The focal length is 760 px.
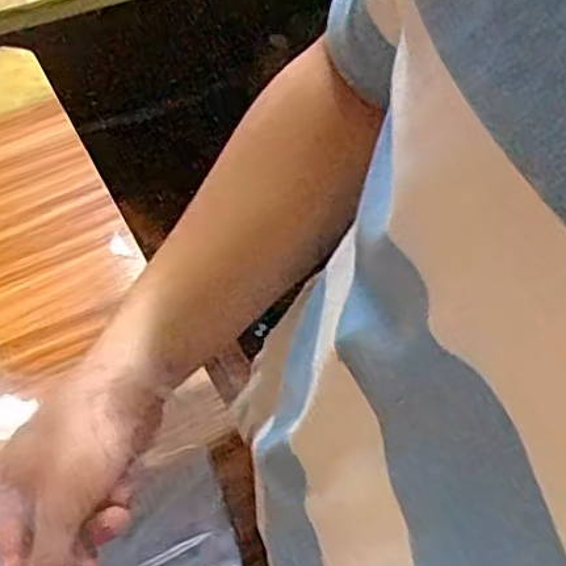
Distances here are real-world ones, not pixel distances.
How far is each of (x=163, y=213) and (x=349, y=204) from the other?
665 mm

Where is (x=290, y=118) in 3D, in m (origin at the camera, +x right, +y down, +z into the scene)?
(0.005, -0.093, 0.423)

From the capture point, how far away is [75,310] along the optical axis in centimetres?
57.8

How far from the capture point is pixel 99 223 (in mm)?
622

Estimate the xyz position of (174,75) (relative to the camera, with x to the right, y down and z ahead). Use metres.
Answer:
(-0.141, -0.269, 0.952)

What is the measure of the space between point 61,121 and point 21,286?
0.181 m

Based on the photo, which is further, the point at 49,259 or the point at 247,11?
the point at 247,11

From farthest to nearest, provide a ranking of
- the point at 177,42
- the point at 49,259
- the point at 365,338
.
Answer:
1. the point at 177,42
2. the point at 49,259
3. the point at 365,338

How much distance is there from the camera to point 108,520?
1.392ft

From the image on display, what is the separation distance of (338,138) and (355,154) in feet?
0.043

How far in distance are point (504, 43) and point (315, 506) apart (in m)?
0.213

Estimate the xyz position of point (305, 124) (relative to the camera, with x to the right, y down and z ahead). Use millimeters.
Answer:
(13, -90, 423)

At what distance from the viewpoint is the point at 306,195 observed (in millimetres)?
439

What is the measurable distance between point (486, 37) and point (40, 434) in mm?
305

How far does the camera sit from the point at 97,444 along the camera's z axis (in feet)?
1.360

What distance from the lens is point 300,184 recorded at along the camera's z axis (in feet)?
1.431

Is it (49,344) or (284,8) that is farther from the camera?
(284,8)

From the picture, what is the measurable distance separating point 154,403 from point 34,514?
8.3 cm

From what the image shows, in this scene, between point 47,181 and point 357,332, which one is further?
point 47,181

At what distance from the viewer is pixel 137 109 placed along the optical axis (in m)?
0.959

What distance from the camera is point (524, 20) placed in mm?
201

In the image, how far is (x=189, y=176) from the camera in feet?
3.466

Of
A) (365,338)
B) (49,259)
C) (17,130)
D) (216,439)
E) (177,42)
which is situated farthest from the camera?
(177,42)
